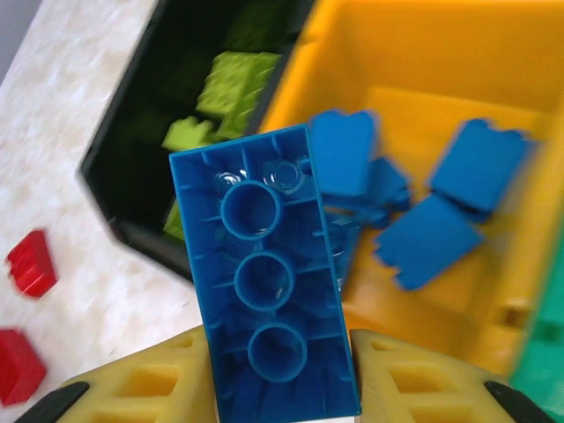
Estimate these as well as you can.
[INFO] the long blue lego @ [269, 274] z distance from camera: 8.4 cm
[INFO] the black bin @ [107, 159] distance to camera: 21.8 cm
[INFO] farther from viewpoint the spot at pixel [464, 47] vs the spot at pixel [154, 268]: The spot at pixel [154, 268]
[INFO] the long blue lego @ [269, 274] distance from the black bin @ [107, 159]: 18.0 cm
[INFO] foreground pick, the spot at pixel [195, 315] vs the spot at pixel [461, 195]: The spot at pixel [461, 195]
